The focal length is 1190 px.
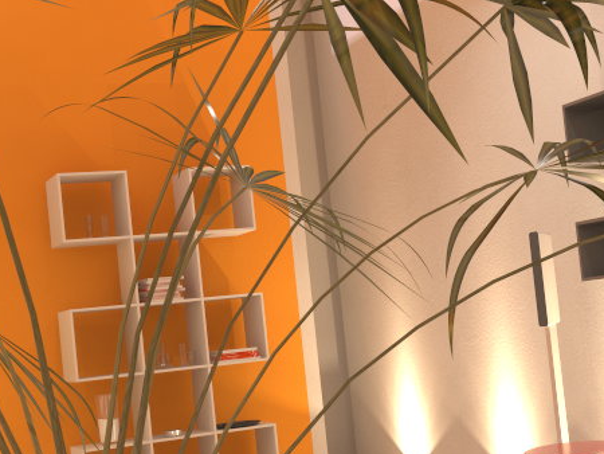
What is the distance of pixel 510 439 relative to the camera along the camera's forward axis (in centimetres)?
632

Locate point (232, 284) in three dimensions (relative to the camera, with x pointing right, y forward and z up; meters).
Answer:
(-0.44, 7.62, -0.37)

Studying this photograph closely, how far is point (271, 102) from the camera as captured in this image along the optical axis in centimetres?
787

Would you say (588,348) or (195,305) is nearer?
(588,348)

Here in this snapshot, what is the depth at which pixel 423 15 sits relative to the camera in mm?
6920

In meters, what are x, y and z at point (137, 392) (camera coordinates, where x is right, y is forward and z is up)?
(-0.98, 7.09, -0.99)

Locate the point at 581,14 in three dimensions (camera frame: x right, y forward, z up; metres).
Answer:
(0.52, 2.20, 0.39)

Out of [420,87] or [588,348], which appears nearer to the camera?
[420,87]

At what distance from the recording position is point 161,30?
7.64 meters

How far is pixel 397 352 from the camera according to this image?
7.48 metres

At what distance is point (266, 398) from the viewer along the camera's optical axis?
25.0ft

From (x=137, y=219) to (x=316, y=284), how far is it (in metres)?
1.54

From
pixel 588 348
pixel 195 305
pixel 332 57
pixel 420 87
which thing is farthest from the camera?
pixel 332 57

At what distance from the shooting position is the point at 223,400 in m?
7.51

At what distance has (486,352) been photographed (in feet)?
21.3

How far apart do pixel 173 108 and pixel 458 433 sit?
2708 millimetres

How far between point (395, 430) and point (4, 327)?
2.51 meters

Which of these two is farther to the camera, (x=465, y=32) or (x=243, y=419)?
(x=243, y=419)

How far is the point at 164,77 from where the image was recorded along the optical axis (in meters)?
7.61

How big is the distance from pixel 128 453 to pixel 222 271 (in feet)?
4.19

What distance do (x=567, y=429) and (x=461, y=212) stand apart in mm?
1576

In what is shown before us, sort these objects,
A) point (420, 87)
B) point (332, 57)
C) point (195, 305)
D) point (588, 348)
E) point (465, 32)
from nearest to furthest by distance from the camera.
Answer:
point (420, 87) < point (588, 348) < point (465, 32) < point (195, 305) < point (332, 57)

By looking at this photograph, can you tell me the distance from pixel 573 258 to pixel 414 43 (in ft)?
15.3
